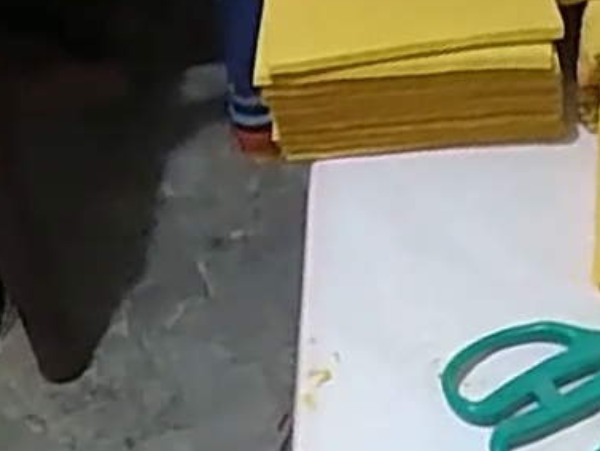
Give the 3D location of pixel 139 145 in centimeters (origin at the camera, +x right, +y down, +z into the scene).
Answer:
(-27.5, -13.7, 203.7)

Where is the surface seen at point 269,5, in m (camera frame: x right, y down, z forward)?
(-0.018, -0.130, 0.697)

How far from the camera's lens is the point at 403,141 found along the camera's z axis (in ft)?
2.21

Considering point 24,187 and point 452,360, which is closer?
point 452,360

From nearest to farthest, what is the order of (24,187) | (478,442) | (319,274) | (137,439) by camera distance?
(478,442)
(319,274)
(137,439)
(24,187)

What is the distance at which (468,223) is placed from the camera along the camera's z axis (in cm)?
64.4

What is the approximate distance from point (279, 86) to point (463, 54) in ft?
0.34

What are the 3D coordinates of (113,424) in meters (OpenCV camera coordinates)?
(-0.265, 0.283, 1.703)

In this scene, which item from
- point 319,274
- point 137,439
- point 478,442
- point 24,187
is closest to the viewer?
point 478,442

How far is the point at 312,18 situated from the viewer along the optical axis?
0.69m

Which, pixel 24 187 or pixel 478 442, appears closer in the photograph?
pixel 478 442

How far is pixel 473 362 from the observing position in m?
0.56

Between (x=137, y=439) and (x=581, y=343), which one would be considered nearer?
(x=581, y=343)

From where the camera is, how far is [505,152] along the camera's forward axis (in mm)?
673

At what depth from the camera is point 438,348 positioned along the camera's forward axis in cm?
57.4

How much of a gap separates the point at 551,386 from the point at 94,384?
1.27 meters

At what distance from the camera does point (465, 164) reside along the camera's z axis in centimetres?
67.3

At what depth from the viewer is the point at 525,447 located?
53.1 cm

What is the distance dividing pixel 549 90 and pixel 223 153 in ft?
4.65

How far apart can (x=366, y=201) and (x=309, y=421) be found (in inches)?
5.99

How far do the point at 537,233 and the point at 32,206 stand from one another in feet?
4.83

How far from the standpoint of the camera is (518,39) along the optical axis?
0.63 metres

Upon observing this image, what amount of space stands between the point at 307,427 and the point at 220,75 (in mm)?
1696
